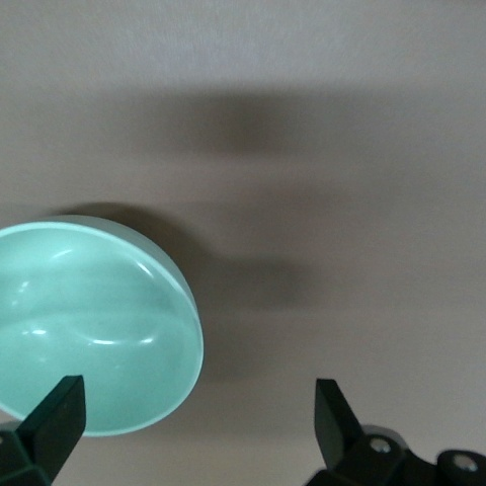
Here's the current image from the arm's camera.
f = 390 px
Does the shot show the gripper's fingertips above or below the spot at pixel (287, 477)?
Above.

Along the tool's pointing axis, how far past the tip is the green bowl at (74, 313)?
3.6 in.

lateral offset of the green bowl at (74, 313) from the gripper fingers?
Left 3.5 in.

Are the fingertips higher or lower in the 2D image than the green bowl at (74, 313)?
Lower.

